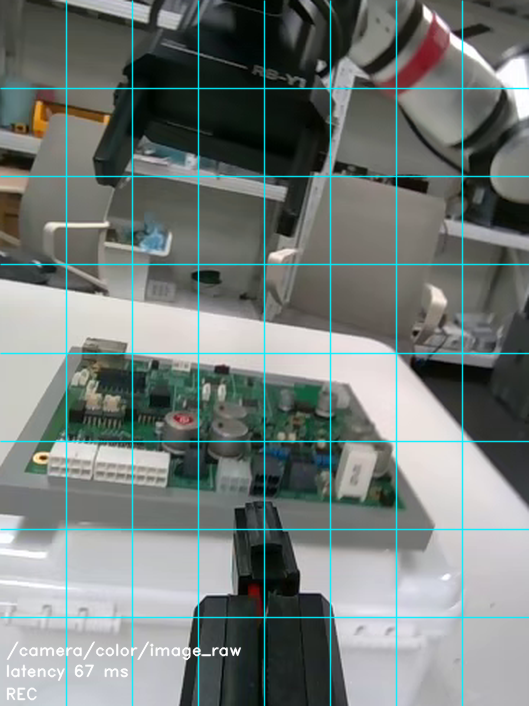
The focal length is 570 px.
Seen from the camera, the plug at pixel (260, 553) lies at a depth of 0.119 meters.
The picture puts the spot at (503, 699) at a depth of 0.355 meters.
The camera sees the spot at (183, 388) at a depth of 0.353 meters.
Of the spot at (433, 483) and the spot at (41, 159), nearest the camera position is the spot at (433, 483).
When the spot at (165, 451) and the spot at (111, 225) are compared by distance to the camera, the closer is the spot at (165, 451).
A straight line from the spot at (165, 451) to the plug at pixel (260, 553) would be 0.165 meters long.
